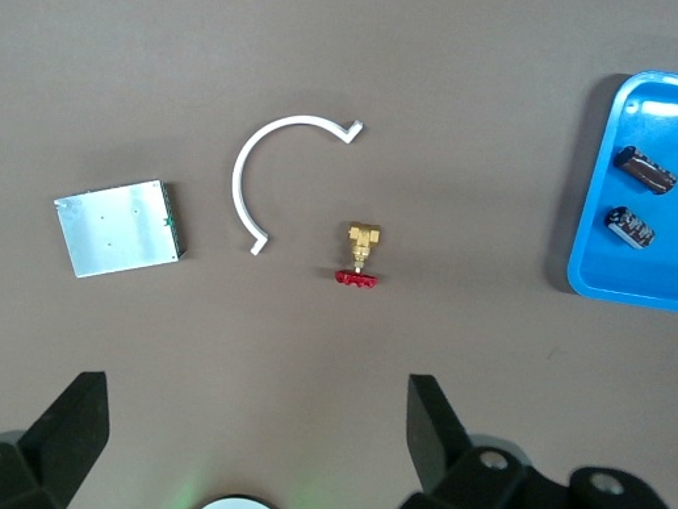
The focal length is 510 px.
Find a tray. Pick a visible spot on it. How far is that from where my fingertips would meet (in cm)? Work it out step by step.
Where the fingertips would meet: pixel (257, 402), depth ≈ 16.4 cm
Tray: pixel (653, 191), depth ≈ 57.7 cm
Ahead = object depth - fingertip depth = 57.7 - 16.4 = 41.3 cm
Right of the fingertips ≈ 42.7 cm
Down from the fingertips ≈ -8.3 cm
Straight-line distance = √(ahead² + right² + down²) = √(41.3² + 42.7² + (-8.3)²) = 60.0 cm
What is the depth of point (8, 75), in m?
0.602
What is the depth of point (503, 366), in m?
0.654
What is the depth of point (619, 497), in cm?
9.1
